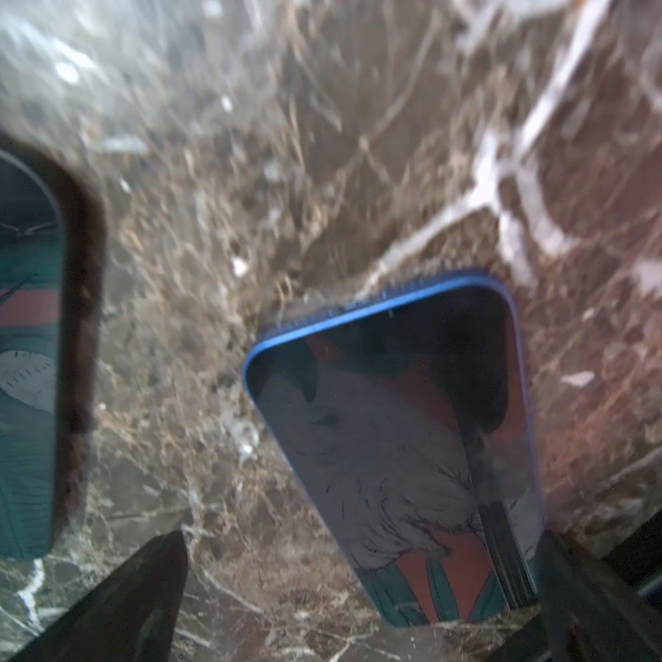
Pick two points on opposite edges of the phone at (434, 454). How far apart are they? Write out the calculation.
Actual size ≈ 7.4 cm
Endpoints: (308, 494), (528, 426)
Size in pixels = sqrt((528 - 308)^2 + (494 - 426)^2) = 230 px
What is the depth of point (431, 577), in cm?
15.7
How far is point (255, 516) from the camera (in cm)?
14.4
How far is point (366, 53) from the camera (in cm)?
6.7
